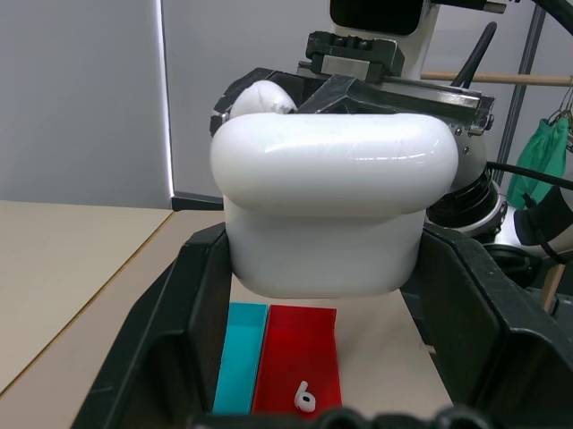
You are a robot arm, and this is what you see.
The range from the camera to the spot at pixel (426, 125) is 7.3 centimetres.
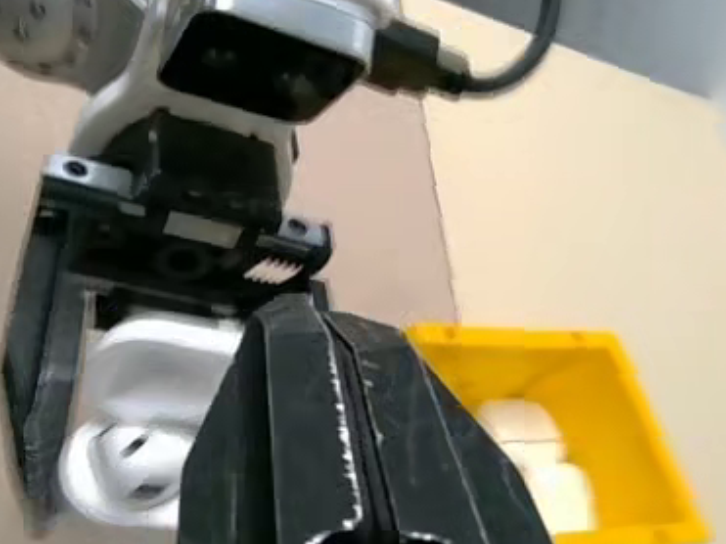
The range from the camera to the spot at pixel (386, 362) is 7.6 centimetres.
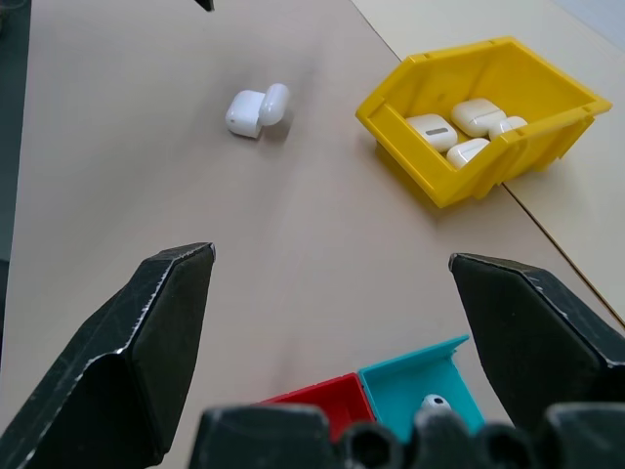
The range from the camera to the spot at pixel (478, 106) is 34.7 centimetres.
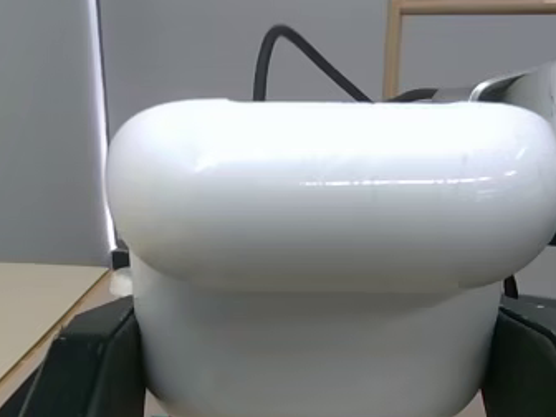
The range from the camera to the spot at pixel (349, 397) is 8.8 centimetres.
